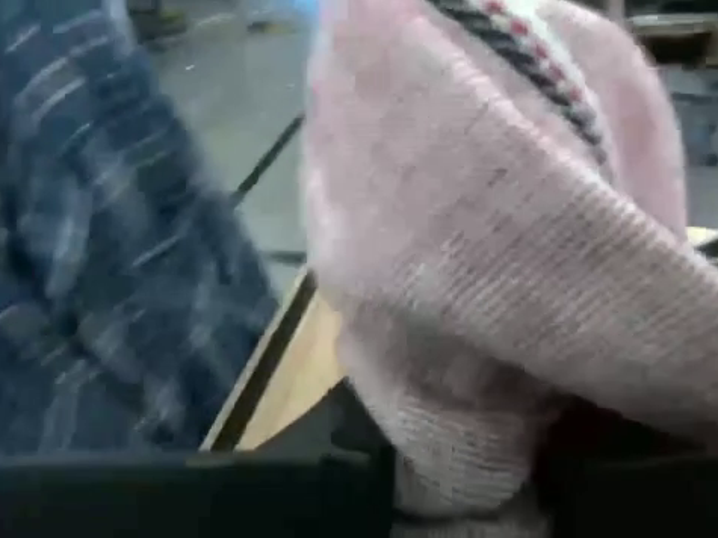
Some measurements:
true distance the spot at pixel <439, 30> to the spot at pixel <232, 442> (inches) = 25
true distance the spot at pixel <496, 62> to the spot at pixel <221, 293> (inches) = 25
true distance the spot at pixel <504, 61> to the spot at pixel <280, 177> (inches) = 105
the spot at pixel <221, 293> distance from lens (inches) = 26
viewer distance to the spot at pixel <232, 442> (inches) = 25
